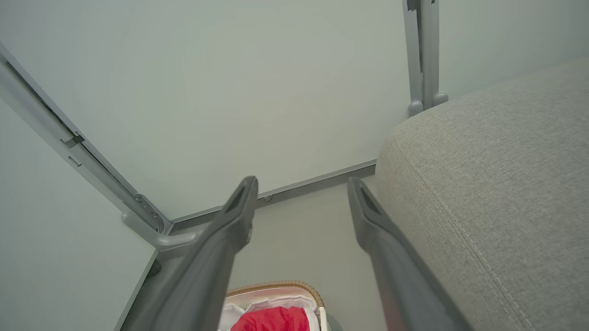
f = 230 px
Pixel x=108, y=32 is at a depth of 52.1 cm.
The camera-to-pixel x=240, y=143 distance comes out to 70.6 cm.
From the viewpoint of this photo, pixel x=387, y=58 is 57.8 cm away.
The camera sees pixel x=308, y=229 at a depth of 71.9 cm.
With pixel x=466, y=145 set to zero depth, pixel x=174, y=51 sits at 27.5 cm.
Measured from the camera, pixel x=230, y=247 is 7.8 cm away.
